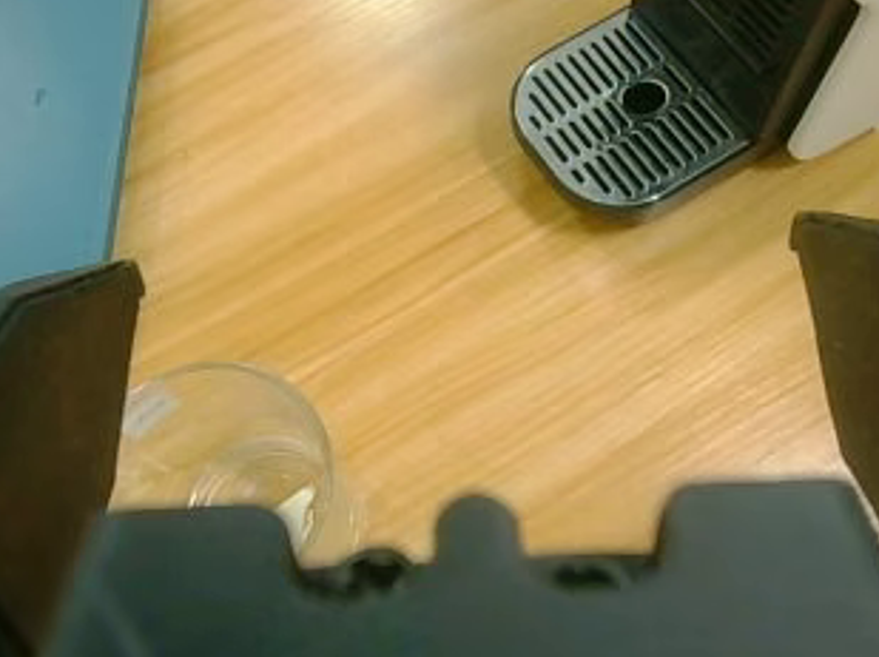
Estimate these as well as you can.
Q1. need width of the drip tray at x=613, y=115
I need it in cm. Just the number.
A1. 8.4

Q2. What's the distance from my viewpoint to the drip tray at x=613, y=115 in cm? Just the number.
A2. 34.6

